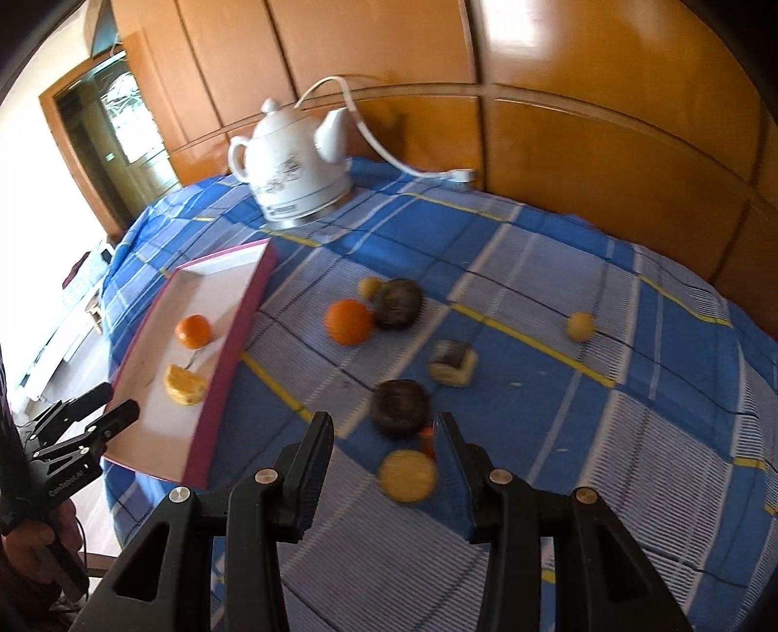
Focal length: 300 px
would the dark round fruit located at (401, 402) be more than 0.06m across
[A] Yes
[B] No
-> B
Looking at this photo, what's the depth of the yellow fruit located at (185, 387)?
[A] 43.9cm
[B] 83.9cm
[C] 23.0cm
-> C
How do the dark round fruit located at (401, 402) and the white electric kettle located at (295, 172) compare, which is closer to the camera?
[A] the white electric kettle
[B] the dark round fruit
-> B
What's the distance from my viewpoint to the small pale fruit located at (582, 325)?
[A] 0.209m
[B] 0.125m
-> A
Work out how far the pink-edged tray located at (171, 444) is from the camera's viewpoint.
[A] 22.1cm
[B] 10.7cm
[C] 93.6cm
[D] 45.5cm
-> A
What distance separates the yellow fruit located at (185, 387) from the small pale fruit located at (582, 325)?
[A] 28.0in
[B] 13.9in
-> B
